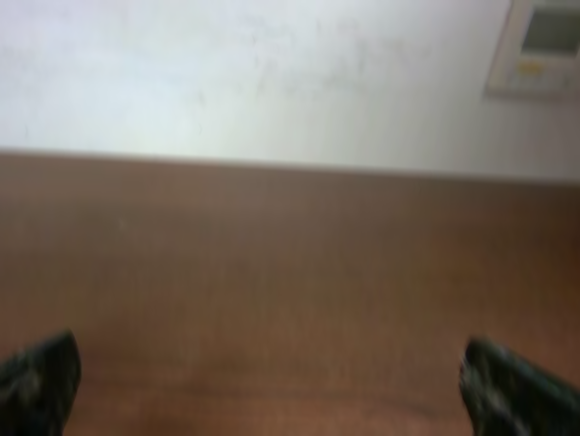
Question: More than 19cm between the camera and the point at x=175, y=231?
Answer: Yes

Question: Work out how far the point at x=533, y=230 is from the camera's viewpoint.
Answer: 52.0cm

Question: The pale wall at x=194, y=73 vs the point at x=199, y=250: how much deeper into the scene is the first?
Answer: 13.9cm

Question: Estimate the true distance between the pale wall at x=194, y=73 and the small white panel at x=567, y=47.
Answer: 52.5cm

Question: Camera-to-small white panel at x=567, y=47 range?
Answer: 55.8cm

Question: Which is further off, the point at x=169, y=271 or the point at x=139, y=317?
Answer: The point at x=169, y=271

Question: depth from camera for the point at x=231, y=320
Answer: 33.3cm

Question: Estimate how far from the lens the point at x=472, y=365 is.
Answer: 9.2cm

